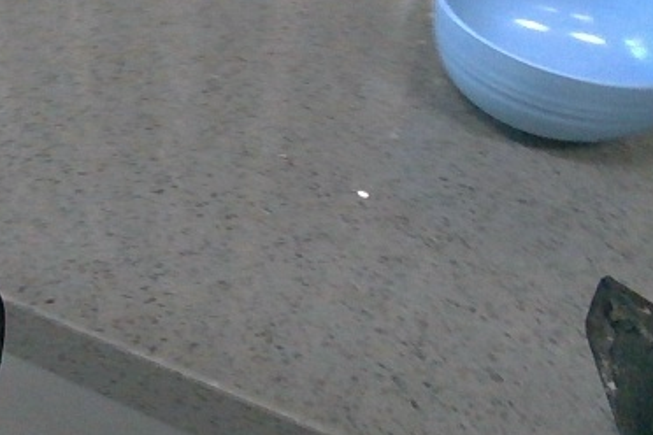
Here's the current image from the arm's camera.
### Find the depth of the blue bowl seen at (573, 46).
Approximately 39.6 cm.

### How far do the fingertips need to slide left or right to match up with the blue bowl seen at (573, 46)?
Approximately 19.0 cm to the right.

